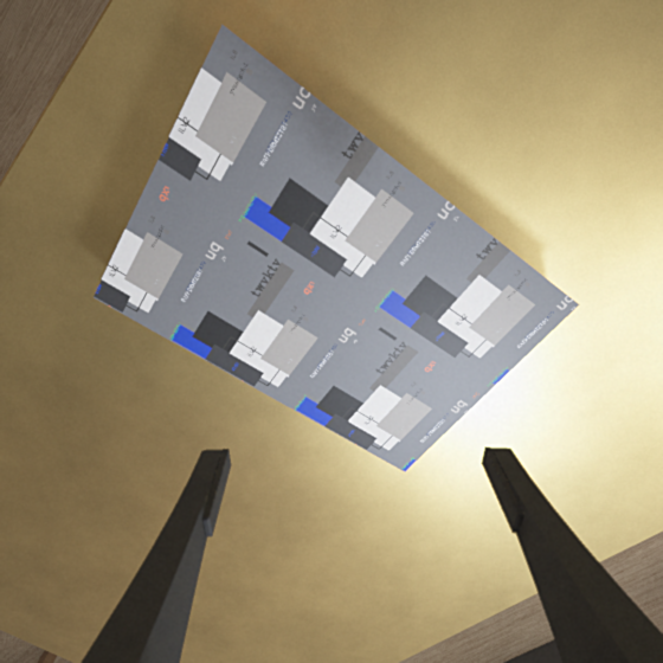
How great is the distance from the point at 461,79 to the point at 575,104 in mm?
60

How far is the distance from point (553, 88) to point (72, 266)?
0.920 feet

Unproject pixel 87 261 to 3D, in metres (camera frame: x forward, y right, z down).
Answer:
(0.253, -0.146, -0.042)

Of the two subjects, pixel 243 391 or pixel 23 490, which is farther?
pixel 23 490

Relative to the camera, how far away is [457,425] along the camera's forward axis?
0.302 metres

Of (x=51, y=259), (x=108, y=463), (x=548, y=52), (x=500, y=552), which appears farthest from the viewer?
(x=500, y=552)

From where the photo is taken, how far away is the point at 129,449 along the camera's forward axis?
31.7 cm

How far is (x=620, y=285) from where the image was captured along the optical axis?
0.831 ft

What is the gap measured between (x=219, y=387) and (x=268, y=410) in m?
0.037

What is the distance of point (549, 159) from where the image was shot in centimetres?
22.3

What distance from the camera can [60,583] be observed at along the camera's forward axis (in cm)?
39.0

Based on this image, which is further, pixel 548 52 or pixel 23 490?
pixel 23 490

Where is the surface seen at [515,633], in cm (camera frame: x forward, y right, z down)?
(185.3, 80.5, 132.2)

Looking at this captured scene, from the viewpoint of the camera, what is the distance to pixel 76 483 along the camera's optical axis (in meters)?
0.334

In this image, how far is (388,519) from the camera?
1.131ft

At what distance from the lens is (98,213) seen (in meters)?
0.240

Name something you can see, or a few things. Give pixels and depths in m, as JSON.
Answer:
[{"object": "book", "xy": [321, 265], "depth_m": 0.217}]

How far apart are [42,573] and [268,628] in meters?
0.215
